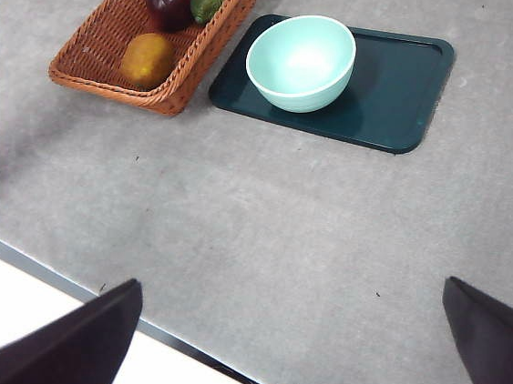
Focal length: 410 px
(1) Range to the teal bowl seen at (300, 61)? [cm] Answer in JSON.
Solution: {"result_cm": 49.1}
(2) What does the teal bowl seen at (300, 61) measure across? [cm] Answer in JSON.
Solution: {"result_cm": 11.8}
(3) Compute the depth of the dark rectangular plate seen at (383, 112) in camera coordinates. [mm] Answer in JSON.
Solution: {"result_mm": 452}
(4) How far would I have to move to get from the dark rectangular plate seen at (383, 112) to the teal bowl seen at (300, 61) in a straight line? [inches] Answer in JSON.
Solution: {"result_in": 4.7}
